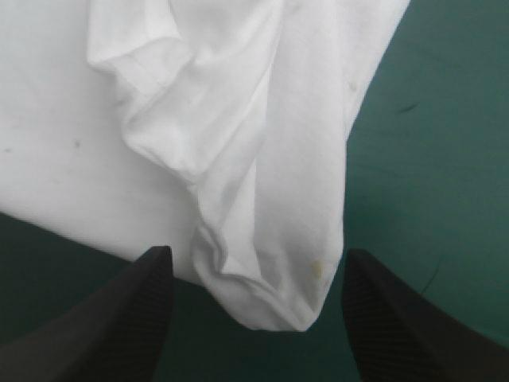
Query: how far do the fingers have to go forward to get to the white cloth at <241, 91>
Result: 3.7 cm
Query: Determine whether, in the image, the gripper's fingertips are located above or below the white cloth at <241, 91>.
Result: Below
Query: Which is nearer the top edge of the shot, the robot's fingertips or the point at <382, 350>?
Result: The robot's fingertips
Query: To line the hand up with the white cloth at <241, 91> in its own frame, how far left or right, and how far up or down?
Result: Left by 0.6 cm, up by 5.1 cm
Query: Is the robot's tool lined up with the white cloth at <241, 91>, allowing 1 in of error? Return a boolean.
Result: False
